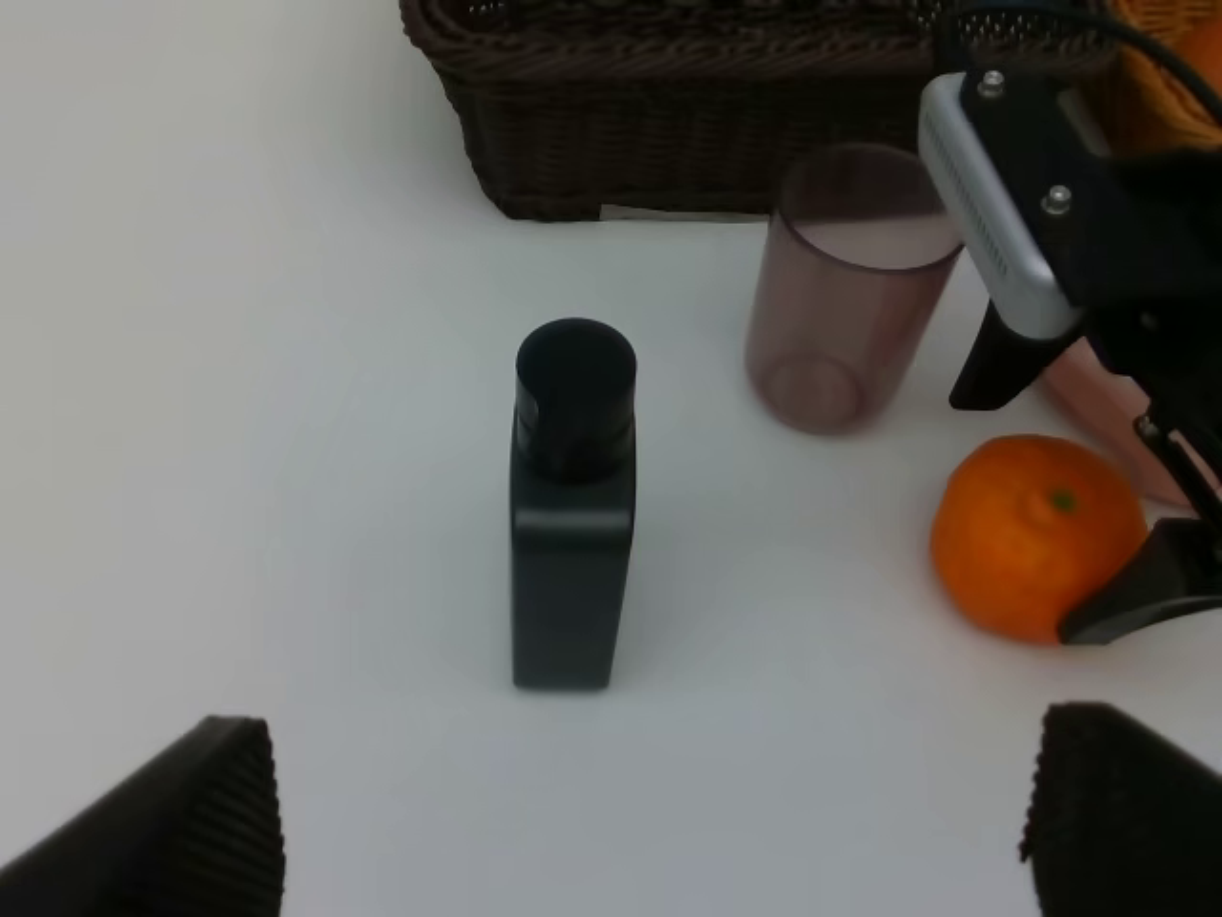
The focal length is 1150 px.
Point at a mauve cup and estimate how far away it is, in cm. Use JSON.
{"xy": [850, 287], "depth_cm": 38.8}
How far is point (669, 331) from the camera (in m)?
0.501
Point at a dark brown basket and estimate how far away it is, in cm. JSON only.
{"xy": [631, 115], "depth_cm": 47.3}
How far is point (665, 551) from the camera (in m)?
0.434
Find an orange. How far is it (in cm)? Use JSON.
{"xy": [1035, 537], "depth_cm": 38.6}
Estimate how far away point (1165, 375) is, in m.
0.299
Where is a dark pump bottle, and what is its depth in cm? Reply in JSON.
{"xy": [575, 518], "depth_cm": 29.6}
